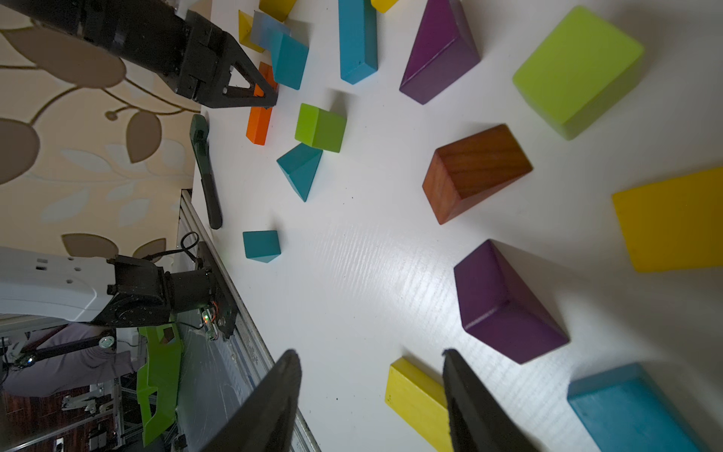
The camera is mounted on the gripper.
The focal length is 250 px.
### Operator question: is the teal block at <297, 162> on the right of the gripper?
Nope

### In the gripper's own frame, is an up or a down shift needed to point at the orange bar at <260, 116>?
Up

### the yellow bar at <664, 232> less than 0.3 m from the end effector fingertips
Yep

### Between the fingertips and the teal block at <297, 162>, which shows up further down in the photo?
The fingertips

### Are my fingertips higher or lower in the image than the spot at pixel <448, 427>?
Higher

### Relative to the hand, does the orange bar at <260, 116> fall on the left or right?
Left

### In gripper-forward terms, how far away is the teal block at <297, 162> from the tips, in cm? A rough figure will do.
18 cm

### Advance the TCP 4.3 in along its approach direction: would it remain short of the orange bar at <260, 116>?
Yep

